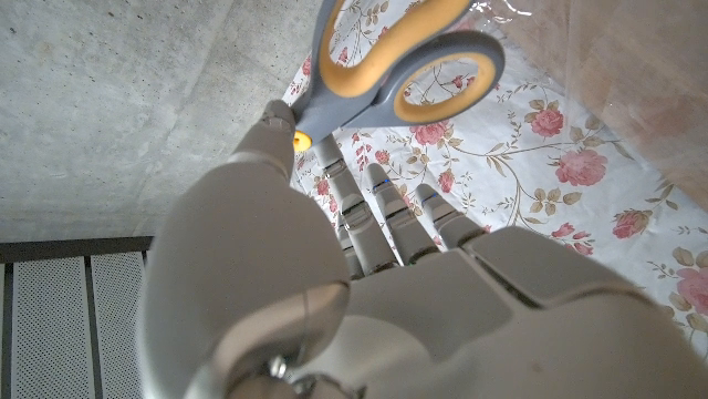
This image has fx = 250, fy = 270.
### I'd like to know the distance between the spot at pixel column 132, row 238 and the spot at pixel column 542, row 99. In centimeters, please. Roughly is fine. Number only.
172

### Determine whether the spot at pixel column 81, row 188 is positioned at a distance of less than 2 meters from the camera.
Yes.

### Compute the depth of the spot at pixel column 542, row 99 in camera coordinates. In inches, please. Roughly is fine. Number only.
18

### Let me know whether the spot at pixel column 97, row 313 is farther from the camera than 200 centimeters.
No.

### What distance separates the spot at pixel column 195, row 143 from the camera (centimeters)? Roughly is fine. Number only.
103

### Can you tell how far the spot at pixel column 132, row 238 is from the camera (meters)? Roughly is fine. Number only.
1.27

